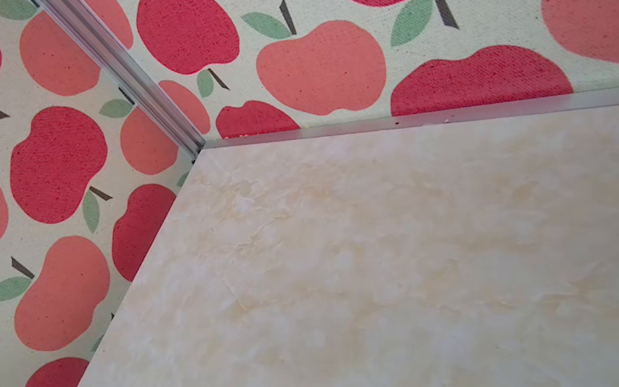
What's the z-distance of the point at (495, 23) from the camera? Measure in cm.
46.5 cm

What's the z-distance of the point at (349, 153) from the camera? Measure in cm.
57.3 cm

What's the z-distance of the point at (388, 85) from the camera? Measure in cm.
56.7 cm

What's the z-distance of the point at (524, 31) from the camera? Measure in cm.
46.3 cm

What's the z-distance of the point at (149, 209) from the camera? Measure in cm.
75.6 cm

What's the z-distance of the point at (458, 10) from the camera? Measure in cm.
46.6 cm

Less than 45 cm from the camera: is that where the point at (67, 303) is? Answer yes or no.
no

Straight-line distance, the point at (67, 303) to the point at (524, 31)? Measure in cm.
69.8 cm

